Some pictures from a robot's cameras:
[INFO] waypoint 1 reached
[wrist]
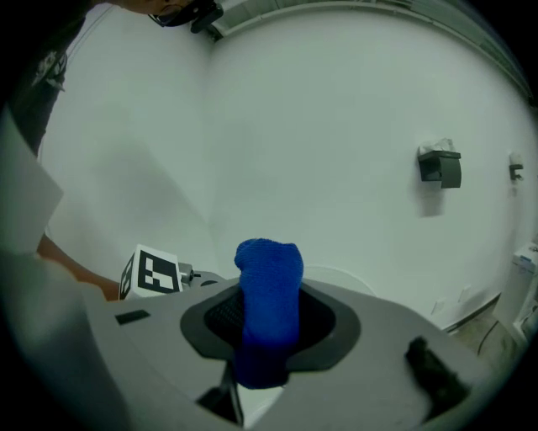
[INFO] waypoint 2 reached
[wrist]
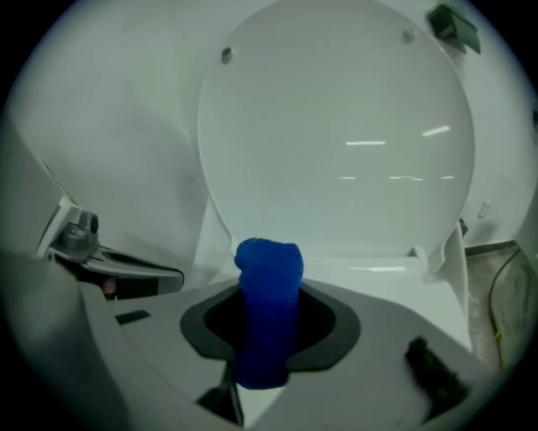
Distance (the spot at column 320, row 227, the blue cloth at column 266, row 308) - 0.114 m
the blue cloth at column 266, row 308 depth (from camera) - 0.066 m
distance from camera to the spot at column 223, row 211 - 0.182 m
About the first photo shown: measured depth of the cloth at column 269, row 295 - 0.066 m
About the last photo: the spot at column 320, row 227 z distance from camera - 0.152 m
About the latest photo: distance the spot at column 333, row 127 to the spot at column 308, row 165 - 0.051 m
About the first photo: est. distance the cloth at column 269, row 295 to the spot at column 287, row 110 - 0.649 m
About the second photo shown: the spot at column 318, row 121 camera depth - 0.116 m
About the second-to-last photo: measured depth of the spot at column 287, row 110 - 0.467 m
